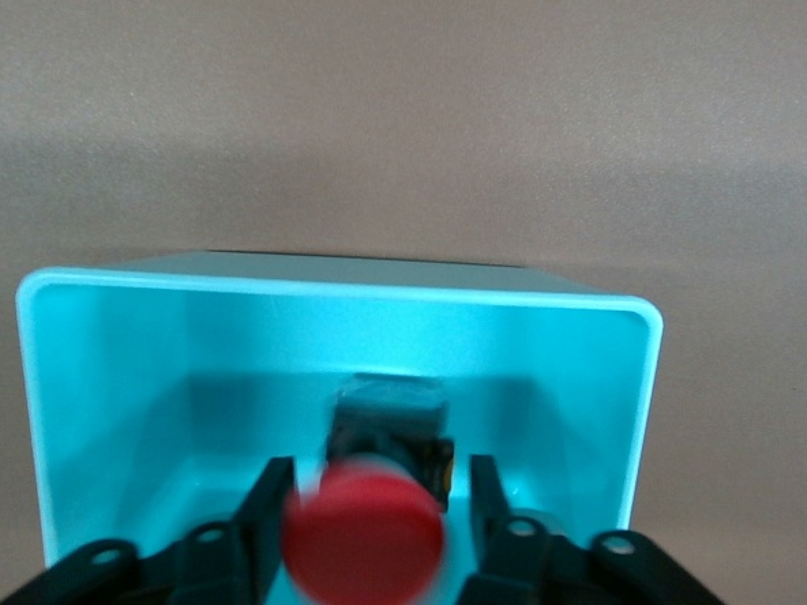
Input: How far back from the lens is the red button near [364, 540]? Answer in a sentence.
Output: It's about 12.3 centimetres away.
